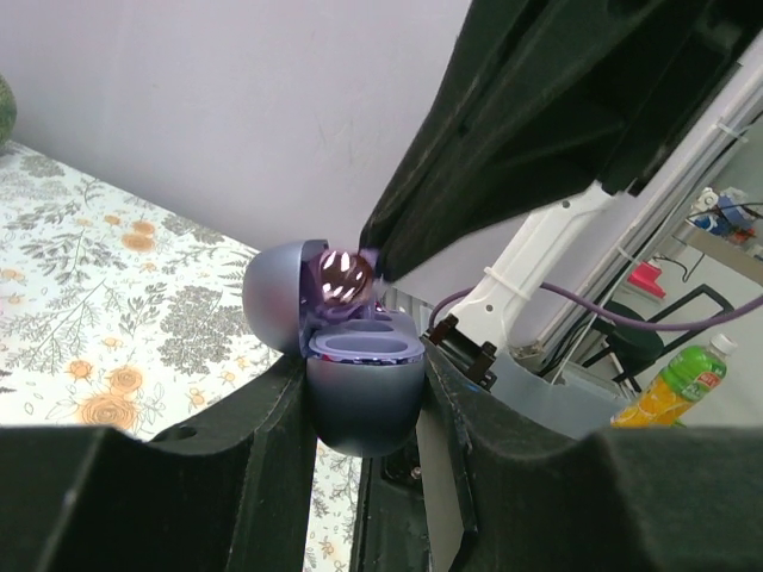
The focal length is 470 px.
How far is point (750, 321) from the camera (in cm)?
214.2
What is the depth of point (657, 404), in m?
0.701
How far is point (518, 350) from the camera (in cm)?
82.8
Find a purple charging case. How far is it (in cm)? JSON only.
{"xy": [361, 348], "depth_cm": 10.7}
